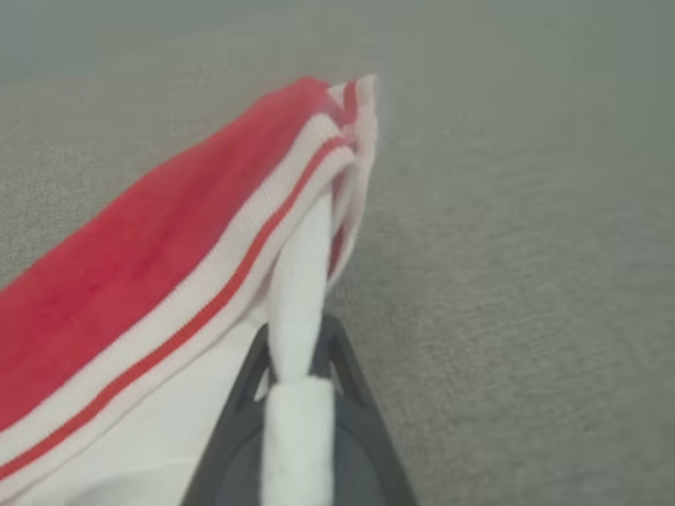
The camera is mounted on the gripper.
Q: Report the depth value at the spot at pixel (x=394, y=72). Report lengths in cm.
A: 24.2
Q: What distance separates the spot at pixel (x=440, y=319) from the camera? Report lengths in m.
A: 0.152
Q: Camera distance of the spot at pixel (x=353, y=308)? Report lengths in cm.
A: 15.6
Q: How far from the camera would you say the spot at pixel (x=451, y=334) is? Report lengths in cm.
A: 14.9
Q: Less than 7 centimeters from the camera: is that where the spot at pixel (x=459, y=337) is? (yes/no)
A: no
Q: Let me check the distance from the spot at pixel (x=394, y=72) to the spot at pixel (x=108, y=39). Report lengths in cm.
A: 47.7
